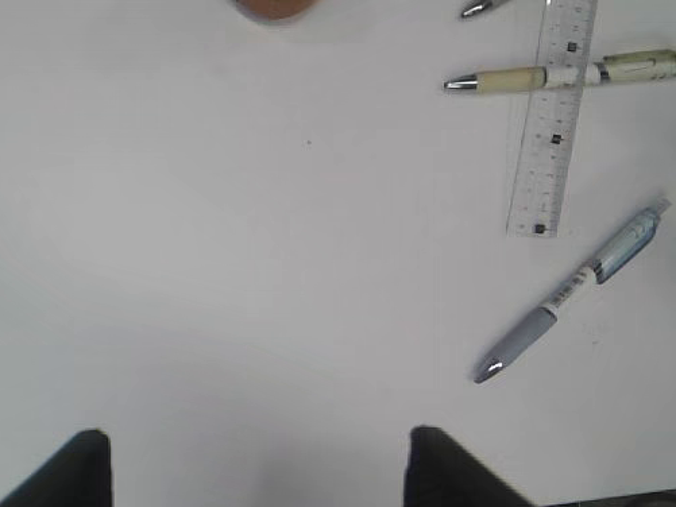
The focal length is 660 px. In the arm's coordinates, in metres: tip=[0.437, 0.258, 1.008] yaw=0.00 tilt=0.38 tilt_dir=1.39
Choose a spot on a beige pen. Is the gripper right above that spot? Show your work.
Beige pen: at (659, 64)
Going straight down, the gripper lands at: (221, 364)
Gap right in the picture ≈ 0.240 m
Gap up in the picture ≈ 0.170 m
Picture right, in the arm's axes = (cos(yaw), sin(yaw)) = (cos(0.00), sin(0.00)) = (1.000, 0.000)
Picture up, in the arm's axes = (-sin(yaw), cos(yaw)) = (0.000, 1.000)
Move = gap right × picture right + gap up × picture up = 0.240 × (1.000, 0.000) + 0.170 × (0.000, 1.000) = (0.240, 0.170) m
Target = tip + move = (0.437, 0.258) + (0.240, 0.170) = (0.677, 0.428) m
Length of the move = √(0.240² + 0.170²) = 0.294 m
Lined up (within 0.02 m)? 0.294 ≥ 0.02, so no
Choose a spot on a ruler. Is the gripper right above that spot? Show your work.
Ruler: at (553, 140)
Going straight down, the gripper lands at: (221, 364)
Gap right in the picture ≈ 0.183 m
Gap up in the picture ≈ 0.127 m
Picture right, in the arm's axes = (cos(yaw), sin(yaw)) = (cos(0.00), sin(0.00)) = (1.000, 0.000)
Picture up, in the arm's axes = (-sin(yaw), cos(yaw)) = (0.000, 1.000)
Move = gap right × picture right + gap up × picture up = 0.183 × (1.000, 0.000) + 0.127 × (0.000, 1.000) = (0.183, 0.127) m
Target = tip + move = (0.437, 0.258) + (0.183, 0.127) = (0.620, 0.385) m
Length of the move = √(0.183² + 0.127²) = 0.223 m
Lined up (within 0.02 m)? 0.223 ≥ 0.02, so no
